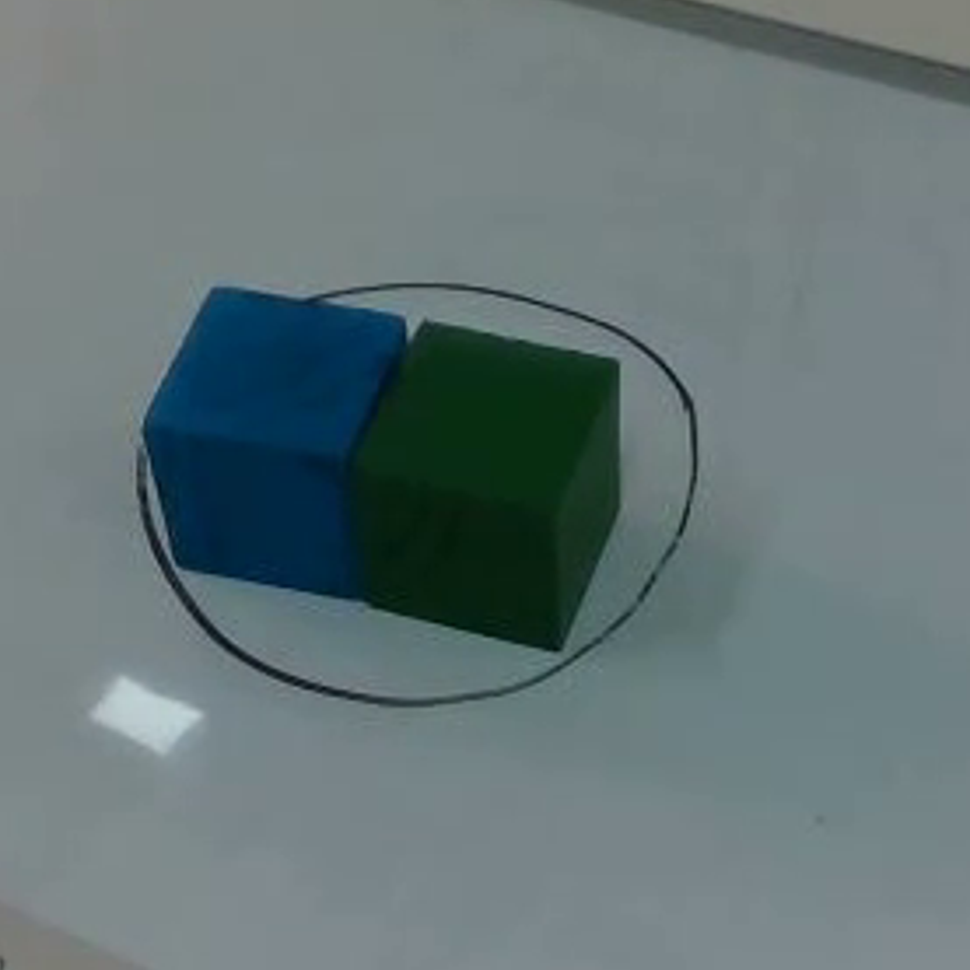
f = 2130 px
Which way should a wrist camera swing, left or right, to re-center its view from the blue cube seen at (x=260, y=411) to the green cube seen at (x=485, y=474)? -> right
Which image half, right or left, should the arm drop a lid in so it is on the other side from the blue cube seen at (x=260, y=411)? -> right
